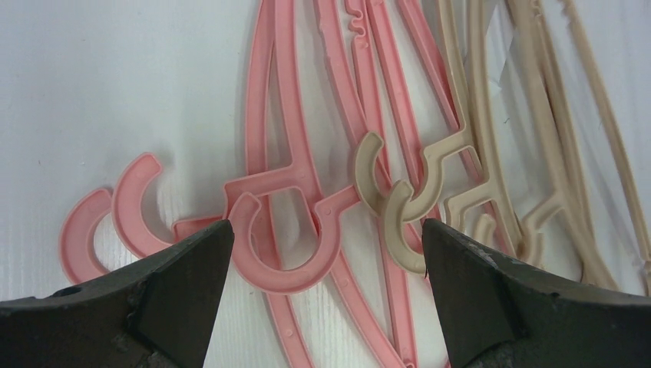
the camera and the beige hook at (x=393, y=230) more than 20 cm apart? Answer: yes
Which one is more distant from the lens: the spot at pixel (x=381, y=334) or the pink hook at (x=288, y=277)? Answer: spot at pixel (x=381, y=334)
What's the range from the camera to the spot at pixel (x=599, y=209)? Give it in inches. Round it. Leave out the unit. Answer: 14
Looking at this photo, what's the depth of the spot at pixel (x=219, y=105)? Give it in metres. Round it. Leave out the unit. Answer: 0.24
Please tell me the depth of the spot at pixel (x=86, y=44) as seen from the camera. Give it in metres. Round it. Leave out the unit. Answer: 0.21
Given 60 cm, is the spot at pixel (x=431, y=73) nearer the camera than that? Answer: yes
